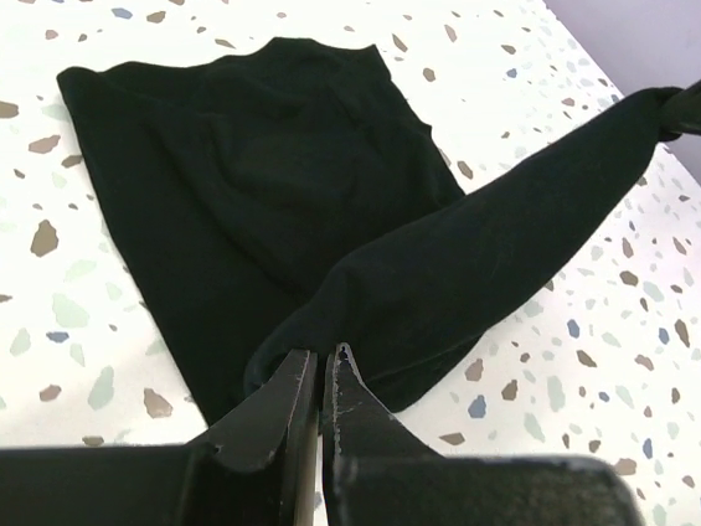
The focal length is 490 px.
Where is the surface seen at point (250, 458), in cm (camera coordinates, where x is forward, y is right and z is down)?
(6.6, -1.4, 2.7)

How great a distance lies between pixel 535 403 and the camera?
13.84 inches

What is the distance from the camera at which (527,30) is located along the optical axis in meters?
0.57

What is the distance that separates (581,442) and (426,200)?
0.21 m

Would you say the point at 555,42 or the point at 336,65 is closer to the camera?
the point at 336,65

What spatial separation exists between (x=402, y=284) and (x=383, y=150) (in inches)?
10.19

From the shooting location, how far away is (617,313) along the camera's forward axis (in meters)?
0.42

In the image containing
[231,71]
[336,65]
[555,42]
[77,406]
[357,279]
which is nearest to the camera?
[357,279]

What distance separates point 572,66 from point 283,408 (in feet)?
2.00

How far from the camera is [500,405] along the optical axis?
13.45 inches

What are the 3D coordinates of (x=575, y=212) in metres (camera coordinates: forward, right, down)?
(0.196, 0.091, -0.020)

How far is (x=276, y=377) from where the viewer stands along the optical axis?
10.8 centimetres

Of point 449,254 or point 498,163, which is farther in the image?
point 498,163

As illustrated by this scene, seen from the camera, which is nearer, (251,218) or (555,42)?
(251,218)

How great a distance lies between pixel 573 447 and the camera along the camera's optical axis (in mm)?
346

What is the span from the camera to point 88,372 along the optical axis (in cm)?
26.7

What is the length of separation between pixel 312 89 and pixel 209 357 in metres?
0.24

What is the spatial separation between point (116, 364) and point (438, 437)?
205 mm

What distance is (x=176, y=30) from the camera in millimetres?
397

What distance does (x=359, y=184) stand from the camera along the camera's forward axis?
377mm

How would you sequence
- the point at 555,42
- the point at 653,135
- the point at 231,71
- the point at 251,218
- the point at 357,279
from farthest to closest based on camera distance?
the point at 555,42
the point at 231,71
the point at 251,218
the point at 653,135
the point at 357,279

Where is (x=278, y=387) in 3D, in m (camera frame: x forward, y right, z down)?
(0.102, -0.015, 0.026)

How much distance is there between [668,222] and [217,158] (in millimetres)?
452
